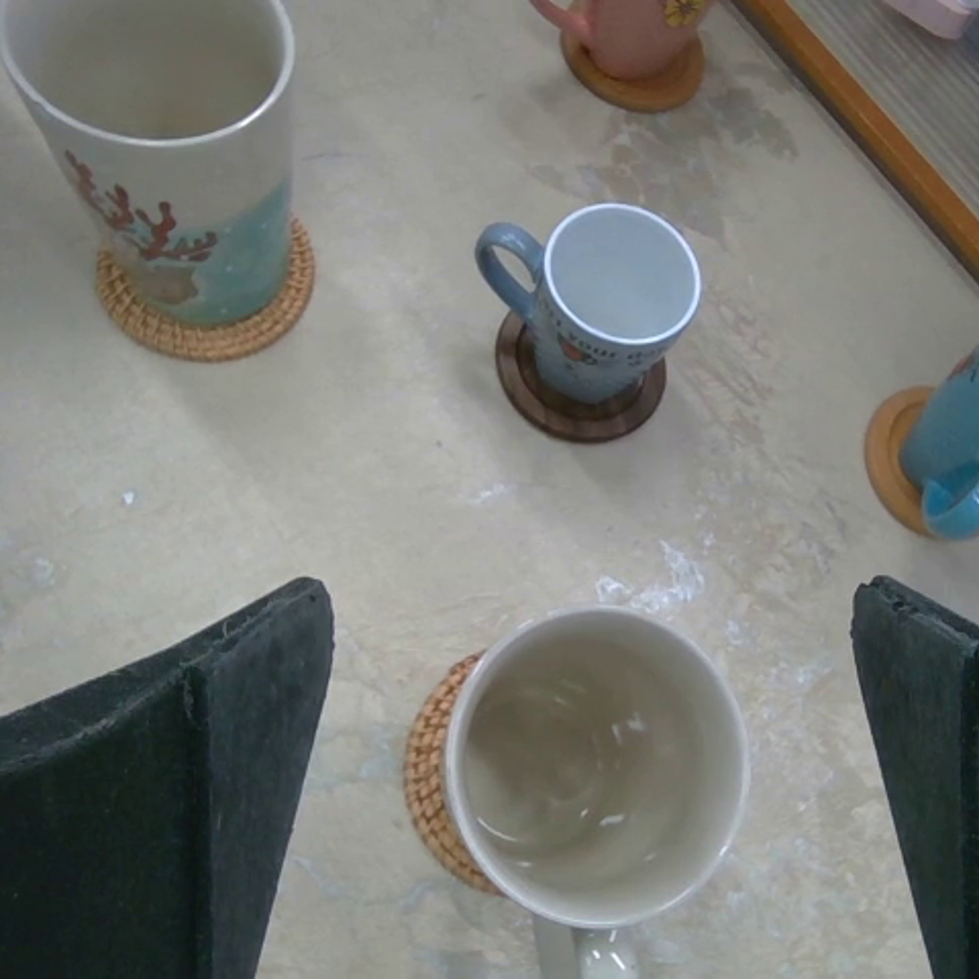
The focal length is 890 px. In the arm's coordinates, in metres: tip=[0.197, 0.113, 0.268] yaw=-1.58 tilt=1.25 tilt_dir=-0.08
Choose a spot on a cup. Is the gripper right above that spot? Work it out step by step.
Cup: pixel (594, 755)
Going straight down, the gripper lands at: (472, 735)
Error right in the picture ≈ 0.053 m
Error up in the picture ≈ -0.008 m
Picture right, in the arm's axes = (cos(yaw), sin(yaw)) = (cos(-1.58), sin(-1.58)) = (-0.009, -1.000)
Picture up, in the arm's axes = (-sin(yaw), cos(yaw)) = (1.000, -0.009)
Move = error right · picture right + error up · picture up = 0.053 · (-0.009, -1.000) + (-0.008) · (1.000, -0.009) = (-0.008, -0.053) m
Goal = tip + move = (0.197, 0.113) + (-0.008, -0.053) = (0.189, 0.060) m
Length of the move = √((-0.008)² + (-0.053)²) = 0.054 m
Lined up (within 0.02 m)? 0.054 ≥ 0.02, so no
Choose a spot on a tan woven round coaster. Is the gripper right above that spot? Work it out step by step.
Tan woven round coaster: pixel (421, 759)
Going straight down, the gripper lands at: (472, 735)
Error right in the picture ≈ -0.021 m
Error up in the picture ≈ -0.009 m
Picture right, in the arm's axes = (cos(yaw), sin(yaw)) = (cos(-1.58), sin(-1.58)) = (-0.009, -1.000)
Picture up, in the arm's axes = (-sin(yaw), cos(yaw)) = (1.000, -0.009)
Move = error right · picture right + error up · picture up = -0.021 · (-0.009, -1.000) + (-0.009) · (1.000, -0.009) = (-0.009, 0.021) m
Goal = tip + move = (0.197, 0.113) + (-0.009, 0.021) = (0.188, 0.134) m
Length of the move = √((-0.009)² + 0.021²) = 0.023 m
Lined up (within 0.02 m)? 0.023 ≥ 0.02, so no
